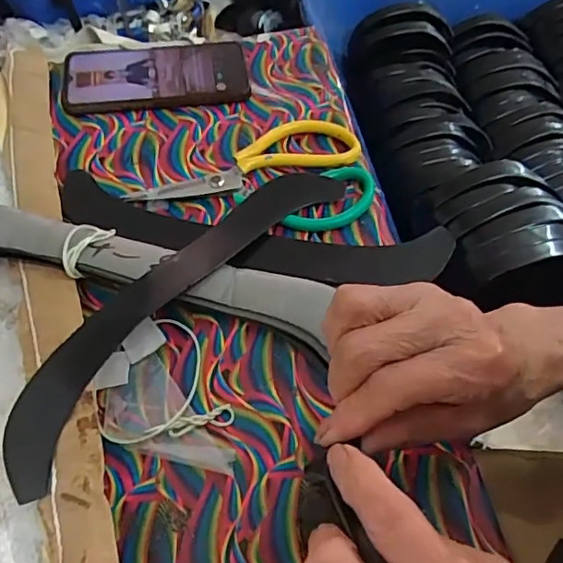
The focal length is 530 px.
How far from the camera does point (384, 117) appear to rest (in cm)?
67.5

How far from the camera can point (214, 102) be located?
18.93 inches

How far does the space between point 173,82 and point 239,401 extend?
11.73 inches

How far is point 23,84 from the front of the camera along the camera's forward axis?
47.6 cm

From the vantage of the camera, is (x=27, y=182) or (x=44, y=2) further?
(x=44, y=2)

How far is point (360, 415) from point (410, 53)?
0.639 metres

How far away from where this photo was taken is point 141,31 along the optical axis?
1.463m

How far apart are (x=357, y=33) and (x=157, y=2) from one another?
3.209 ft

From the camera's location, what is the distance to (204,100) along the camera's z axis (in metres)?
0.478

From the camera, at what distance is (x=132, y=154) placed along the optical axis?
0.445 meters

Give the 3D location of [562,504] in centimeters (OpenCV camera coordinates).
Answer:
(20.2, 16.0, 38.2)

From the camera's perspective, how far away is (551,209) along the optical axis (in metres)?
0.456

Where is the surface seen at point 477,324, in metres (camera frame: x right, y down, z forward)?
(0.085, 0.019, 0.231)

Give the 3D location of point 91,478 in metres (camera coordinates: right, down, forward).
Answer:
(-0.095, 0.099, 0.267)

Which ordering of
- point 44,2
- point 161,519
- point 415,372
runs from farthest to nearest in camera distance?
point 44,2 → point 161,519 → point 415,372

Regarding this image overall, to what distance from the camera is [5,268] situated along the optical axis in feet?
1.203

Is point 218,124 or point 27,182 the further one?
point 218,124

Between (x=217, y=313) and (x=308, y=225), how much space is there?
100 millimetres

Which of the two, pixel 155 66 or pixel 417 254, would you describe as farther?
pixel 155 66

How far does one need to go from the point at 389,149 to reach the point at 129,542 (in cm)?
50.8

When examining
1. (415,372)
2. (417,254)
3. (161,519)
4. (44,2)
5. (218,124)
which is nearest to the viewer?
(415,372)

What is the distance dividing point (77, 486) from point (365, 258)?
23.1 centimetres

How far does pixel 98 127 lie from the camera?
0.462m
